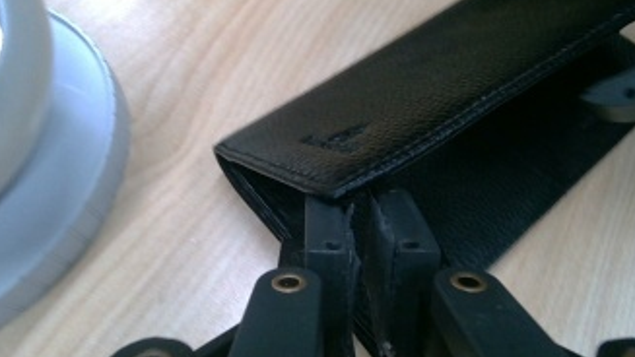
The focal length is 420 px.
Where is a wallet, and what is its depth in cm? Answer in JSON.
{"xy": [455, 121], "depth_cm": 9.6}
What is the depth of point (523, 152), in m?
0.179
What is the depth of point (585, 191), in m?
0.174
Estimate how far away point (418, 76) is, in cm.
13.6
